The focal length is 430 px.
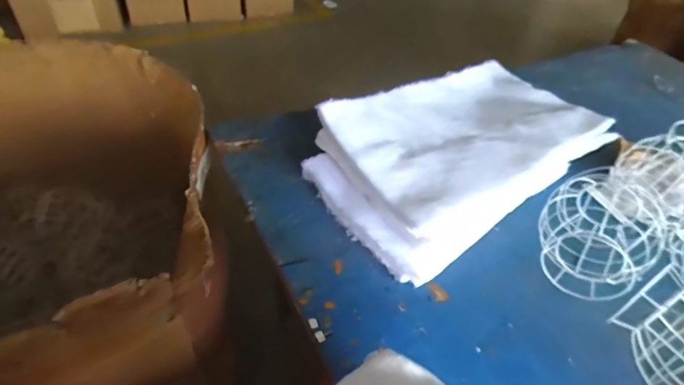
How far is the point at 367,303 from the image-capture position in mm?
530

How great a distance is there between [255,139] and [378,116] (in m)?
0.236

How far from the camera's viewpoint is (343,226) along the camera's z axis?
62.5cm

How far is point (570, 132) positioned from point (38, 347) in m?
0.763

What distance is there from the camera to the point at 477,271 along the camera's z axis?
57.4 centimetres

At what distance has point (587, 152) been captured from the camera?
2.171 ft

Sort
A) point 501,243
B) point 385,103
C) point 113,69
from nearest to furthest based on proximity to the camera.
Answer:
point 501,243
point 385,103
point 113,69

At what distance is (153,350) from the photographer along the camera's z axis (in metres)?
0.616

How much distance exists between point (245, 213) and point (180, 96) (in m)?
0.503

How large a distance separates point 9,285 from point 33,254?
100mm

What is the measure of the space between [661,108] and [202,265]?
103.2 centimetres

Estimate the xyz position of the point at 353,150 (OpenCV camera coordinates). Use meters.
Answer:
(0.016, -0.061, 0.615)

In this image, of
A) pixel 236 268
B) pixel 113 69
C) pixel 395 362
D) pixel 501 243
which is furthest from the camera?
pixel 113 69

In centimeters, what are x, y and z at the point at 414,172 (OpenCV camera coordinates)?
(10.3, -2.8, 60.3)

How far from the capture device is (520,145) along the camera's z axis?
0.644 meters

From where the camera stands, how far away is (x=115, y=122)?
1.107 meters

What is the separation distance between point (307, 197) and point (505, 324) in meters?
0.334

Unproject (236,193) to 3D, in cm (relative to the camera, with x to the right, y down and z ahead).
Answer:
(-16.2, 0.2, 65.4)

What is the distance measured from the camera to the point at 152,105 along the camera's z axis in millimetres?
1042

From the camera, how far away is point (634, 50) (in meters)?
1.115

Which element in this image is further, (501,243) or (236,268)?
(236,268)

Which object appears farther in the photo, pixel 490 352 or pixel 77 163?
pixel 77 163
